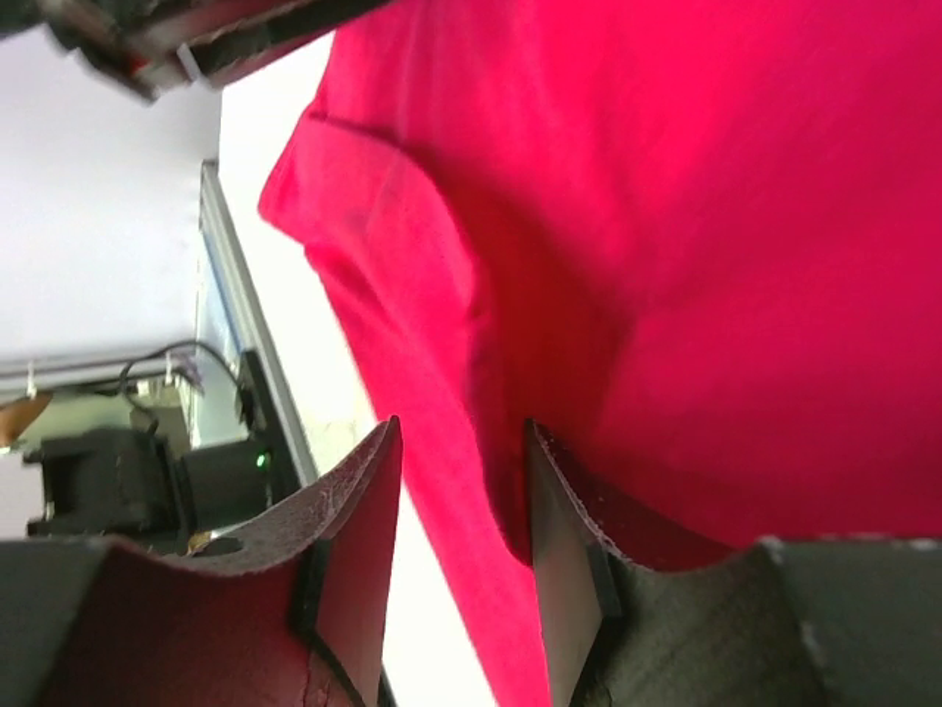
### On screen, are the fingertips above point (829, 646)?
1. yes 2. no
1. yes

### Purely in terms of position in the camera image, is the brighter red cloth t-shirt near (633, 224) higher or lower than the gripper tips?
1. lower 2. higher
2. higher

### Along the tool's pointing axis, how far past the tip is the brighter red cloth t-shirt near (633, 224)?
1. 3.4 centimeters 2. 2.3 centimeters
2. 2.3 centimeters

